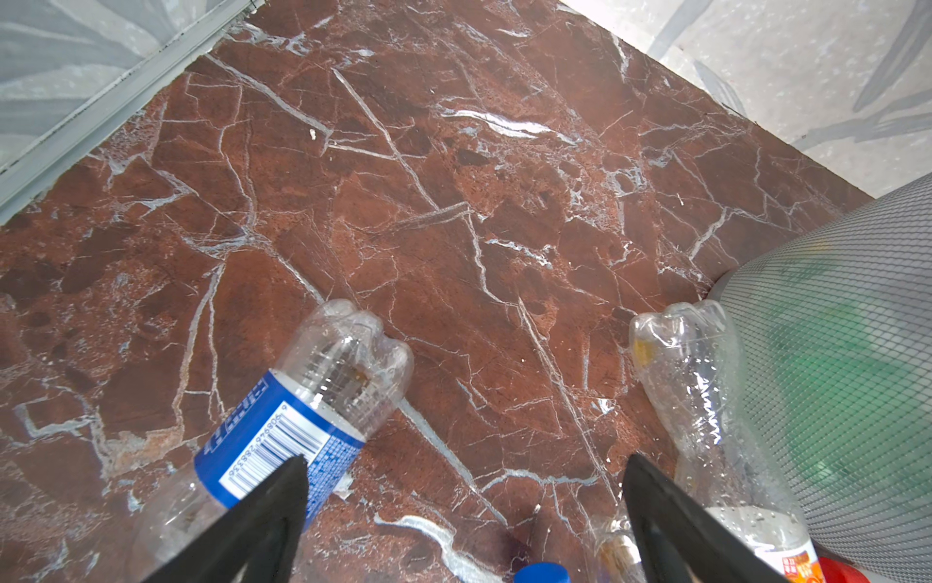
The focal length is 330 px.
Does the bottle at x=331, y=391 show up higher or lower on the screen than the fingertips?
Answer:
higher
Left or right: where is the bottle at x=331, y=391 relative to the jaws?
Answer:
left
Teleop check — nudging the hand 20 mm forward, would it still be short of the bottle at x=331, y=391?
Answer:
yes
